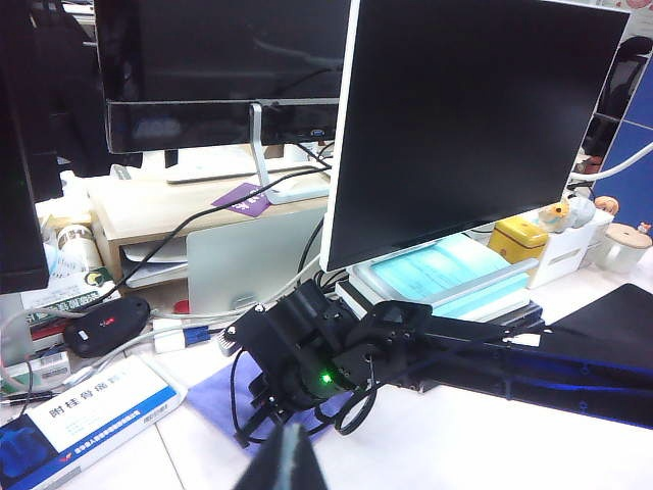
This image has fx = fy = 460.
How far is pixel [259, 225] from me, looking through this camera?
27.5 inches
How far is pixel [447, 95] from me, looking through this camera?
21.1 inches
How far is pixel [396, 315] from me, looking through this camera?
16.5 inches
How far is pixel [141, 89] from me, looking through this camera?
27.3 inches
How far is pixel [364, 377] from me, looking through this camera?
16.2 inches
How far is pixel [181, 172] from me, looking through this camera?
34.7 inches
